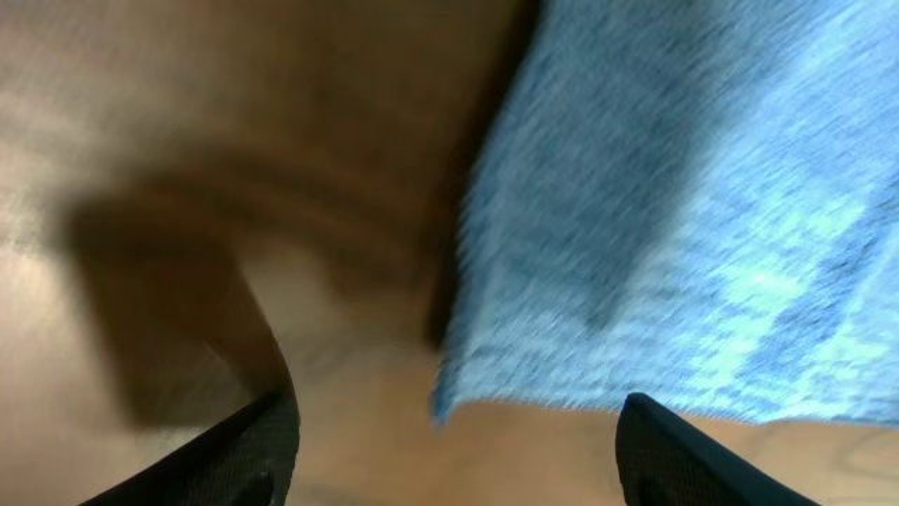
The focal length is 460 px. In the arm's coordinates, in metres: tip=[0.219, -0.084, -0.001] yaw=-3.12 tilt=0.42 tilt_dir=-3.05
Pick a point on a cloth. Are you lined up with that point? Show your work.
Cloth: pixel (679, 246)
Going straight down, the gripper lands at: (426, 378)
Gap right in the image ≈ 0.065 m
Gap up in the image ≈ 0.026 m
Image right, in the arm's axes = (cos(yaw), sin(yaw)) = (cos(-3.12), sin(-3.12)) = (-1.000, -0.022)
Image up, in the arm's axes = (-sin(yaw), cos(yaw)) = (0.022, -1.000)
Move = gap right × image right + gap up × image up = 0.065 × (-1.000, -0.022) + 0.026 × (0.022, -1.000) = (-0.064, -0.027) m
New position = tip + move = (0.219, -0.084) + (-0.064, -0.027) = (0.155, -0.111) m
Length of the move = √((-0.064)² + (-0.027)²) = 0.069 m
Lined up (within 0.02 m)? 0.069 ≥ 0.02, so no
